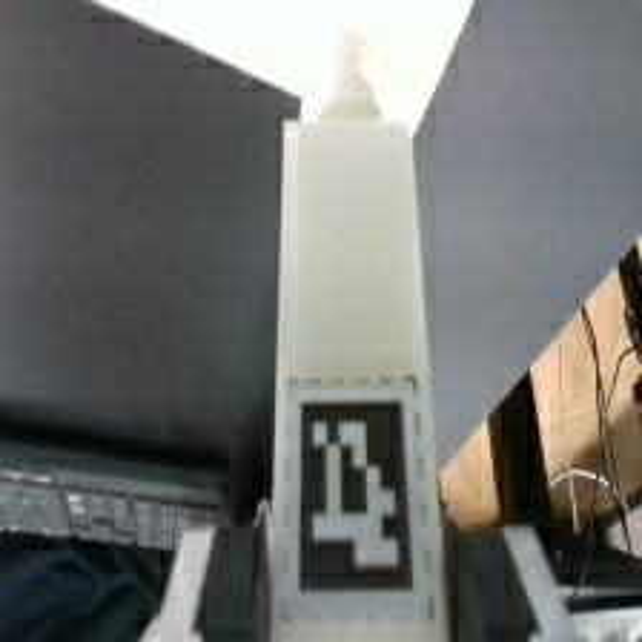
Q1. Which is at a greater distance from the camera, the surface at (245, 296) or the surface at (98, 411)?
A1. The surface at (98, 411)

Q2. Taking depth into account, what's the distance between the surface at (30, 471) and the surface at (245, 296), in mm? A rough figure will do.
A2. 235mm

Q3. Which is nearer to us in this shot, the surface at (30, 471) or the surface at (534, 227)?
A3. The surface at (534, 227)

